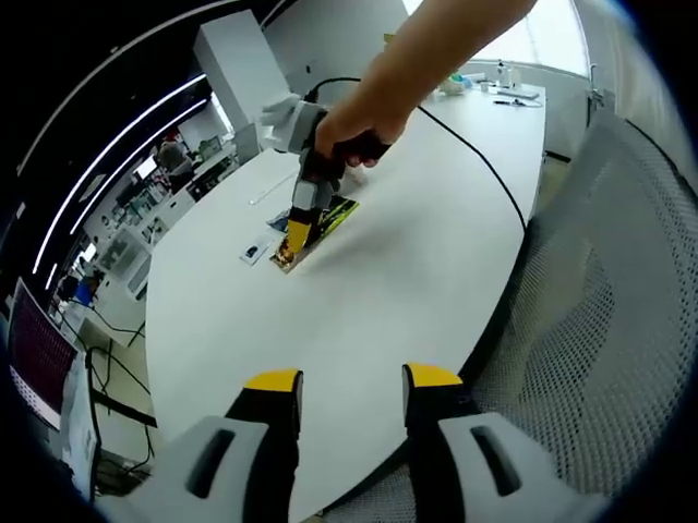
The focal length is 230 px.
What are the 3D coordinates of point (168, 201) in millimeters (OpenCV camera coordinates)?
(-1818, -601, 1664)

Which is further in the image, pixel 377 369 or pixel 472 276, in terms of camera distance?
pixel 472 276

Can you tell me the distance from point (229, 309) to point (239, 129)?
3011 mm

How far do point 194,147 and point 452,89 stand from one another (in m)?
5.766

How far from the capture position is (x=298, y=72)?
2.474 metres

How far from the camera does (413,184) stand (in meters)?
0.367

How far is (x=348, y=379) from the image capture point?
0.195 meters

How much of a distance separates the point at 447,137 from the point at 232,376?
63.1cm

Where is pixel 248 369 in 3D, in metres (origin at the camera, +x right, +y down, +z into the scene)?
(-0.125, 0.129, 0.232)

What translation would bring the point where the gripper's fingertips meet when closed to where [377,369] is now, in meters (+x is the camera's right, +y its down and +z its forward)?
(0.025, 0.048, 0.069)

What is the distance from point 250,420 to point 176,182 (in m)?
2.604

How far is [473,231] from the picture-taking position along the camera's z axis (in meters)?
0.259

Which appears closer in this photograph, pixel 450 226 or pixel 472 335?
pixel 472 335

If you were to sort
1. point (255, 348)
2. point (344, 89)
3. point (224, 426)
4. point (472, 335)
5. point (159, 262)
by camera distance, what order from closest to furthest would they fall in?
point (224, 426), point (472, 335), point (255, 348), point (159, 262), point (344, 89)

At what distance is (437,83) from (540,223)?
0.206m

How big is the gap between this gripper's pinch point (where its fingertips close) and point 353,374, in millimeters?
91

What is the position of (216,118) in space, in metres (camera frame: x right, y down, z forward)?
(-3.366, -3.544, 4.093)

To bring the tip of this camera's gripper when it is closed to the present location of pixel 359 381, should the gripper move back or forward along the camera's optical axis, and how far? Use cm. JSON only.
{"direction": "forward", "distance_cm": 6.6}

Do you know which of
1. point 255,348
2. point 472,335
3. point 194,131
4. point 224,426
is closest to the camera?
point 224,426

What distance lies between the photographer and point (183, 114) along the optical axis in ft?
11.565

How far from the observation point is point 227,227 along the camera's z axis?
0.520m

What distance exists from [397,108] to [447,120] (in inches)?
20.92

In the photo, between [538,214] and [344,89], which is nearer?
[538,214]

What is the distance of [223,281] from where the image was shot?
1.207ft

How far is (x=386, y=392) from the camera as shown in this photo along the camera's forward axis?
0.176 m

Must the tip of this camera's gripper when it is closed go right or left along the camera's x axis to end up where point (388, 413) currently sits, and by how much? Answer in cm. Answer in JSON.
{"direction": "right", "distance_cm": 3.3}

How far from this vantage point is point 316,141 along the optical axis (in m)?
0.217
